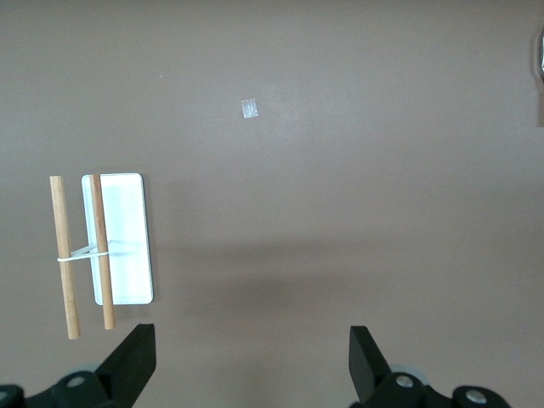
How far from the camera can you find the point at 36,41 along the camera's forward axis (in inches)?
21.94

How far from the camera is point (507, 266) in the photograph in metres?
0.60

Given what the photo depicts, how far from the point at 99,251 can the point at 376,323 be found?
492 mm

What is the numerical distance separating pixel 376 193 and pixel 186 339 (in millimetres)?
447

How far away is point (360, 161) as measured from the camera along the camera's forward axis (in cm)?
57.6

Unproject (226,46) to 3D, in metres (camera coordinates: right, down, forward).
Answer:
(-0.081, -0.273, 0.554)

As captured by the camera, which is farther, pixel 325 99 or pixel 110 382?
pixel 325 99

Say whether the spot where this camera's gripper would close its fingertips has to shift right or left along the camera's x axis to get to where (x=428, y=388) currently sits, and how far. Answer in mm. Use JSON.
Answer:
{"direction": "right", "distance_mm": 59}

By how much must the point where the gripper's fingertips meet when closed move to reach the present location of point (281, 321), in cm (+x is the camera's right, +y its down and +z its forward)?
(2.4, 15.1, 45.2)

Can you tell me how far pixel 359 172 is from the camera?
57.8 cm

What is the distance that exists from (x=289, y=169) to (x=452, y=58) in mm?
333

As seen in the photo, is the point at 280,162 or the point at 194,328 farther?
the point at 194,328

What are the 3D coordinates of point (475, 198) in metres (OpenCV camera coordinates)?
(0.357, -0.016, 0.581)

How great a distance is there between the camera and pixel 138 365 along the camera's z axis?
13.1 centimetres

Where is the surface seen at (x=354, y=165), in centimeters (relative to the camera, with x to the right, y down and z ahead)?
(13.9, -7.4, 57.7)

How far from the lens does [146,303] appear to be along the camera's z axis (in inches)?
23.97

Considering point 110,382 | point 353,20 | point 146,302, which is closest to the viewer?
point 110,382

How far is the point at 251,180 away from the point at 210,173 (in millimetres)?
73

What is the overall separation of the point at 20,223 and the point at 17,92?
23.4 cm

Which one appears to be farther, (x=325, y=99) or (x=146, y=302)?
(x=146, y=302)

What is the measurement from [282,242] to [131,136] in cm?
32.7

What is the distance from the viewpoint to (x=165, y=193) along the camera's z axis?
23.15 inches

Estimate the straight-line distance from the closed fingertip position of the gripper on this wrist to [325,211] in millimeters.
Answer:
439

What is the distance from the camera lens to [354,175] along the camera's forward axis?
22.81 inches

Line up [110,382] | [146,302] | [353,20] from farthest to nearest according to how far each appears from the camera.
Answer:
[146,302]
[353,20]
[110,382]

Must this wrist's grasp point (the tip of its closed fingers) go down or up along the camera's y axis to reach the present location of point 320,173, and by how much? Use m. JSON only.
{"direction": "up", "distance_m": 0.122}

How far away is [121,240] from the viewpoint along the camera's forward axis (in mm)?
595
